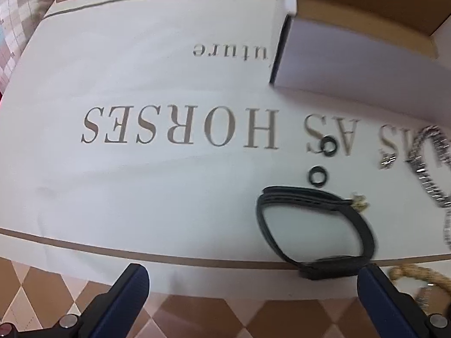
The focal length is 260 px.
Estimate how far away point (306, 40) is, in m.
0.124
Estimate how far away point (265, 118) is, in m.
0.171
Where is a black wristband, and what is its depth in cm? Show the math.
Location: (341, 265)
Edge pixels: (311, 279), (318, 190)
Apparent size = sqrt((318 - 311)^2 + (279 - 190)^2) = 89 px
Physical size ≈ 5.6 cm
Depth = focal length * physical size / apparent size = 260 * 5.6 / 89 = 16.4 cm
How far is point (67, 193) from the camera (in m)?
0.153
